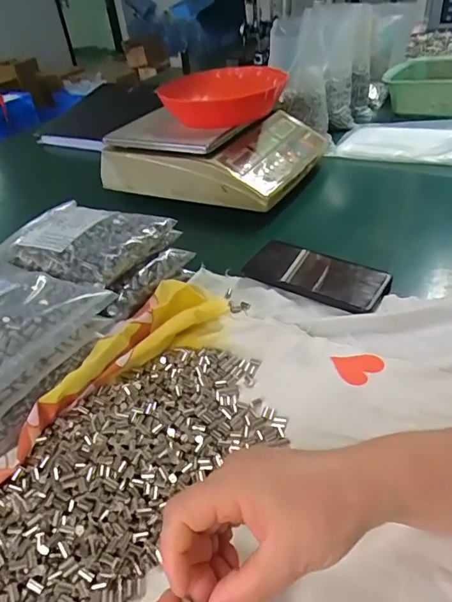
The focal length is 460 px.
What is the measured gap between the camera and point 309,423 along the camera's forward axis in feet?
1.26

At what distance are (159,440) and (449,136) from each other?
0.74m

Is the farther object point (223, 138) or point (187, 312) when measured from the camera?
point (223, 138)

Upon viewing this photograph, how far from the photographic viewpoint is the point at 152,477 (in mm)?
345

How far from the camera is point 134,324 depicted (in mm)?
445

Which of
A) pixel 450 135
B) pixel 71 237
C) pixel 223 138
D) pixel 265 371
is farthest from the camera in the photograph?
pixel 450 135

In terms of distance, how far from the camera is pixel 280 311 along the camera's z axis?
49.5cm

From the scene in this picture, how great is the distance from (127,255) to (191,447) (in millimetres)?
214

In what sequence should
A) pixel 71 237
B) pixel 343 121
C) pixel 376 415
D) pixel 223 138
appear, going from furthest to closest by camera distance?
pixel 343 121 → pixel 223 138 → pixel 71 237 → pixel 376 415

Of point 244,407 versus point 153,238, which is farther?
point 153,238

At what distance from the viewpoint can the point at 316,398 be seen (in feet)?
1.34

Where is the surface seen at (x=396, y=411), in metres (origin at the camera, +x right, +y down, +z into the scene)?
(0.143, 0.093, 0.386)

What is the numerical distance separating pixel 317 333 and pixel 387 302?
91 mm

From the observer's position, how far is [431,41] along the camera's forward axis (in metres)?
1.23

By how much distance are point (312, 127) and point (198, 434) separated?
26.90 inches

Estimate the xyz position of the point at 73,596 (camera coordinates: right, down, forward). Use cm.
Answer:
(-9.7, 18.7, 29.0)

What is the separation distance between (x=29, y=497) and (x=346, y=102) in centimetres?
90.9

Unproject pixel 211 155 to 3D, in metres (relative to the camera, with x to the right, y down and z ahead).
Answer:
(-0.021, -0.214, 0.676)

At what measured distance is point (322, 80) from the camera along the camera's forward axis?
0.89 m

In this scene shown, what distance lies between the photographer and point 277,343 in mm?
458

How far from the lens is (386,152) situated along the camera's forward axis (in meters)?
0.81

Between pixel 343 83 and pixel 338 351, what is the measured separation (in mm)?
682

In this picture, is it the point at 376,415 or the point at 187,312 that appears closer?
the point at 376,415
